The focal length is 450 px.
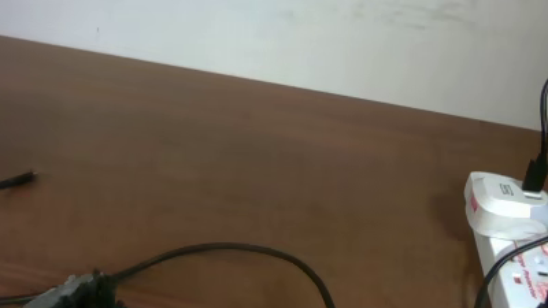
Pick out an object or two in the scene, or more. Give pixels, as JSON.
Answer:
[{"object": "cable", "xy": [228, 248]}]

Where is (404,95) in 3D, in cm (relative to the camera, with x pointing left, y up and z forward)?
(-18.5, 8.3, 60.7)

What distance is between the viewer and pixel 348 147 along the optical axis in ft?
1.64

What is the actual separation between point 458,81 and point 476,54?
44mm

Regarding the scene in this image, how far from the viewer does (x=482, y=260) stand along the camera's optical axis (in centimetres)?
34.1

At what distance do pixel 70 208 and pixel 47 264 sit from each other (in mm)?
61

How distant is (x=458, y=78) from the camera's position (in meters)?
0.58

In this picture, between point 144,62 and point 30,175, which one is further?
point 144,62

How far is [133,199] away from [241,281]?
0.13m

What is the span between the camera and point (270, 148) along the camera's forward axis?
483mm

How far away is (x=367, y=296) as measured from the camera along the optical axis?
0.32 metres

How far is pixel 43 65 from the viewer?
0.61 metres

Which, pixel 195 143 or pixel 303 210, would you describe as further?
pixel 195 143

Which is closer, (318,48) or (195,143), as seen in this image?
(195,143)

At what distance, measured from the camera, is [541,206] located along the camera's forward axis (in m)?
0.33

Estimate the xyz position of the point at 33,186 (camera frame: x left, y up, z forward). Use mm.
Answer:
(198, -27, 400)

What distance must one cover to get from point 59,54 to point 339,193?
0.46m

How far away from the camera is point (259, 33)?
1.995 ft
